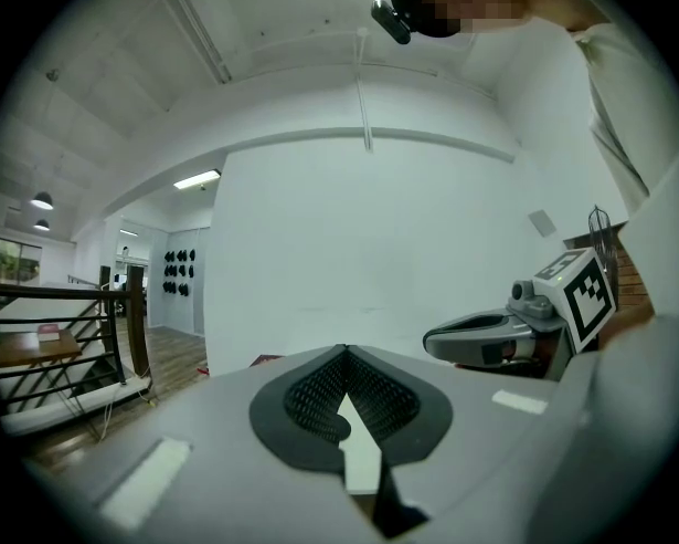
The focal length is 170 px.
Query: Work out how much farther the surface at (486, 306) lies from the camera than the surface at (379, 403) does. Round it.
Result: The distance from the camera to the surface at (486, 306) exceeds that to the surface at (379, 403) by 0.68 metres.
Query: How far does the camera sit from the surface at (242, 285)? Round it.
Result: Relative to the camera, the surface at (242, 285) sits at a depth of 0.84 metres.
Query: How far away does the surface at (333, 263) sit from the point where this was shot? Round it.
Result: Relative to the camera, the surface at (333, 263) sits at a depth of 0.82 metres.
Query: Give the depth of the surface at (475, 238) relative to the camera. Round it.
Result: The surface at (475, 238) appears at a camera distance of 0.79 metres.
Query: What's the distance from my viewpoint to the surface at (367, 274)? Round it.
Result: The surface at (367, 274) has a depth from the camera of 0.81 metres.
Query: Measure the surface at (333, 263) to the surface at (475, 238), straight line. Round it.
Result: The surface at (475, 238) lies at a distance from the surface at (333, 263) of about 0.83 metres.
